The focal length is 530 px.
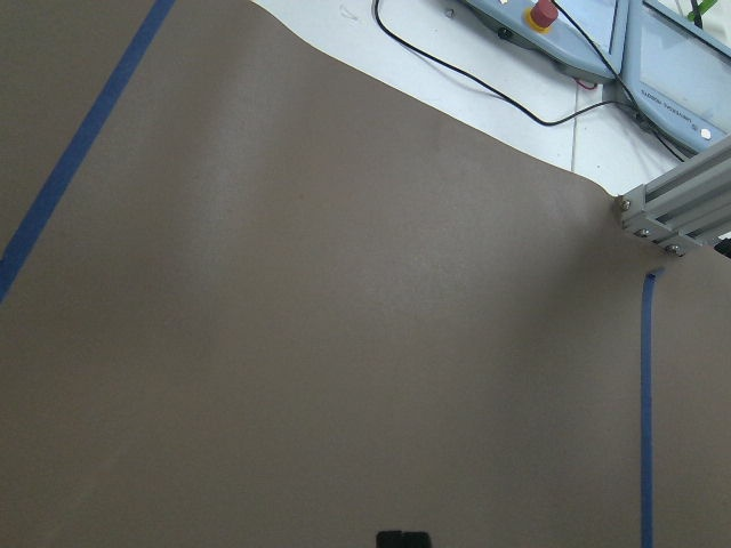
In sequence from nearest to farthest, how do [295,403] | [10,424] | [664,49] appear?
1. [10,424]
2. [295,403]
3. [664,49]

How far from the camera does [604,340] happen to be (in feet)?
1.256

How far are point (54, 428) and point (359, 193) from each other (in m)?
0.211

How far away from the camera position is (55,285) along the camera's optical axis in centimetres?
25.8

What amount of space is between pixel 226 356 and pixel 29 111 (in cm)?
16.8

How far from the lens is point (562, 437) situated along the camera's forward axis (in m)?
0.340

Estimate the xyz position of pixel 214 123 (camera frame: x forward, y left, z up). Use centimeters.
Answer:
(32.1, 9.2, 9.3)

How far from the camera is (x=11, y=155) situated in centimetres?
27.1

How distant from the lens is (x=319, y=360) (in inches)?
11.66

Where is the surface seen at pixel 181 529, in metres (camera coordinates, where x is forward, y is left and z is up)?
(0.243, 0.085, -0.116)

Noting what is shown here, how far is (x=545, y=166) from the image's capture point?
41.9cm

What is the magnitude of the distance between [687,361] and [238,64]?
0.392 m

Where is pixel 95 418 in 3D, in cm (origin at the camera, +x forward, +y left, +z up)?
(24.5, 12.5, -6.5)

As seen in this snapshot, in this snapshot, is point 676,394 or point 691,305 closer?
point 676,394

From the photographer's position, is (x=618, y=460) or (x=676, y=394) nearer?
(x=618, y=460)

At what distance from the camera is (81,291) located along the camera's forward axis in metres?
0.261

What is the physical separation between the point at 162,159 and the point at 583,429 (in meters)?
0.311

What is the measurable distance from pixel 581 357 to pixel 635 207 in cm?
13.5

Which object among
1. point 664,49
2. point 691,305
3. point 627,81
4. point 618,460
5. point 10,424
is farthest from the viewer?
point 664,49

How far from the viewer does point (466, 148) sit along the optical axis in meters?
0.395

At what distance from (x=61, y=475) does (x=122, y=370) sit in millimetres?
51

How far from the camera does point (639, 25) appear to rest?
69.2cm

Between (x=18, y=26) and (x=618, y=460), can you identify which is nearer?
(x=18, y=26)
